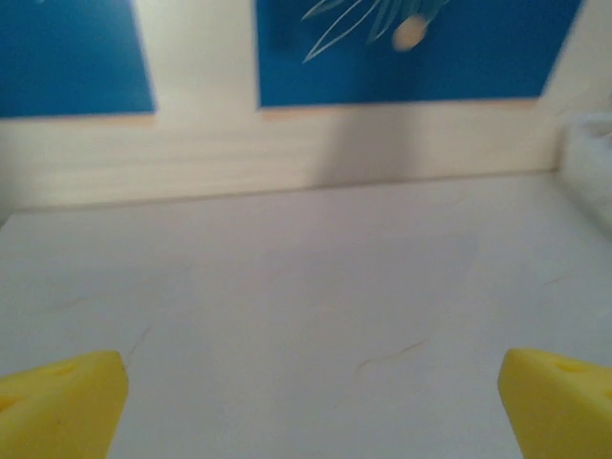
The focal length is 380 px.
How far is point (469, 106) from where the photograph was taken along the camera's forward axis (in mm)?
530

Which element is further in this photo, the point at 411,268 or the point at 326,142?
the point at 326,142

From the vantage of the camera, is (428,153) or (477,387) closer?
(477,387)

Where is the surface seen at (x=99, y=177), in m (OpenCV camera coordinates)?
(-0.272, -0.068, 0.492)

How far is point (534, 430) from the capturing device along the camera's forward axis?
8.1cm

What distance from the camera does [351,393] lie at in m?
0.322

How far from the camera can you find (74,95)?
0.426m

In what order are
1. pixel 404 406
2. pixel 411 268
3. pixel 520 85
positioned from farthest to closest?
pixel 520 85 → pixel 411 268 → pixel 404 406

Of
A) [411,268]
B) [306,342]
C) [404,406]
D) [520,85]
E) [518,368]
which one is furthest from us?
[520,85]

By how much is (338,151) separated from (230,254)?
214 mm

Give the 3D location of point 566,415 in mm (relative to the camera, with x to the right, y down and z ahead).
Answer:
(50, 36, 71)

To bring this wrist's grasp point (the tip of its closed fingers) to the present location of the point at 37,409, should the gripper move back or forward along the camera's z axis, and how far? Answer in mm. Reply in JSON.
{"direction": "back", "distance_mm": 28}

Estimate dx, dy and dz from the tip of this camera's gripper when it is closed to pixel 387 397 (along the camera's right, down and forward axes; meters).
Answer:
(0.068, 0.109, 0.227)

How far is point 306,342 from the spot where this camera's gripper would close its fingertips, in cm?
27.7

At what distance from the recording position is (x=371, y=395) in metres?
0.321

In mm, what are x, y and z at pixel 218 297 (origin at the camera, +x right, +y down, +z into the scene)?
(-94, 73, 400)

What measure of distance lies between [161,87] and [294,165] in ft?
0.646

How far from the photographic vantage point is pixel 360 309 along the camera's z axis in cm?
39.4

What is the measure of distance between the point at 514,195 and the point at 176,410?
1.760 ft

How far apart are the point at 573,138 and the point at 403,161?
25.8 centimetres

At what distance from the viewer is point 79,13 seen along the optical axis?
0.381 meters

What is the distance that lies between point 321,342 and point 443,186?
0.343 metres

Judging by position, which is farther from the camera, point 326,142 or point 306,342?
point 326,142

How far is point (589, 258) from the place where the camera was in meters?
0.463

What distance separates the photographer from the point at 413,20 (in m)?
0.445

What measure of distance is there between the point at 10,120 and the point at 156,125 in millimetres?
160

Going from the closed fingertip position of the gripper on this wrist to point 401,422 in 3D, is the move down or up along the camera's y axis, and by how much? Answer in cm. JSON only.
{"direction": "down", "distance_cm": 12.2}
